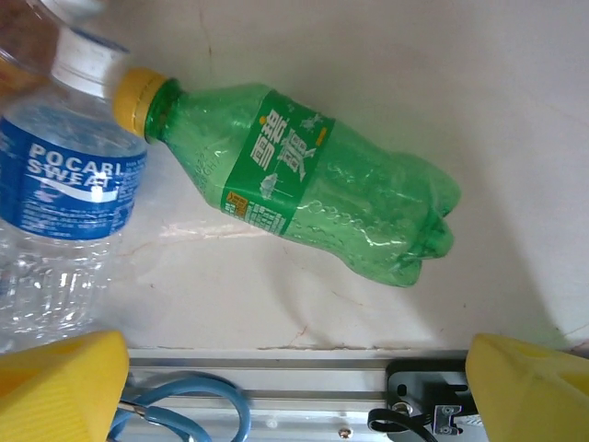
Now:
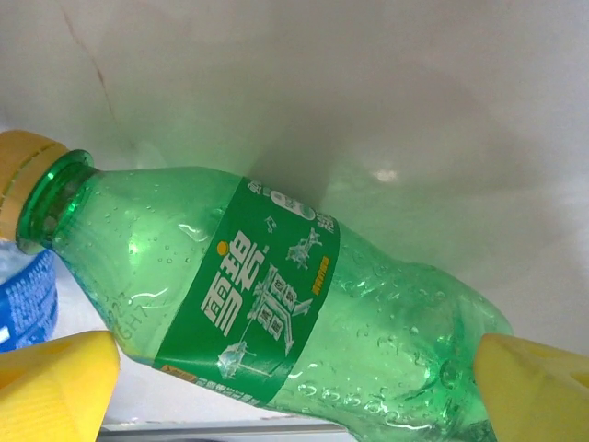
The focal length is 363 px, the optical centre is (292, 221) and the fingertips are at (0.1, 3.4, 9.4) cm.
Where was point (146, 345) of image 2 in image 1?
[219, 179]
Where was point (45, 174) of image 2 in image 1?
[156, 93]
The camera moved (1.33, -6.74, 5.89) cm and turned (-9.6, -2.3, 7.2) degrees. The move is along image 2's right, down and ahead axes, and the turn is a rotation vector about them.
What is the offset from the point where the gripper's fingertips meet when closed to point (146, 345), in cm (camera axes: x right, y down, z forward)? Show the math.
Match in image 1: (219, 179)
Lens distortion: small
Corrected for the turn = (219, 179) rotated by (9.6, 2.3, -7.2) degrees = (223, 125)
Shift in y = 125 - 345 = -220 px
Pixels from centre = 125 - 221 = -96 px
Depth = (focal length × move down - pixels from centre × move ahead) / shift = (363 × (-6.74) - (-96) × 5.89) / (-220) = (-2446.62 - (-565.44)) / (-220) = -1881.18 / (-220) = 8.6 cm
Right of the camera = (x - centre x) × depth / focal length = (146 - 292) × 8.6 / 363 = -3.5 cm
Down from the camera = (y - centre y) × depth / focal length = (345 - 221) × 8.6 / 363 = 2.9 cm
From the fingertips = (right, down, depth) - fingertips = (-3.5, 2.9, 8.6) - (0.1, 3.4, 9.4) = (-3.6, -0.5, -0.8) cm
Is that point where the fingertips would close? maybe
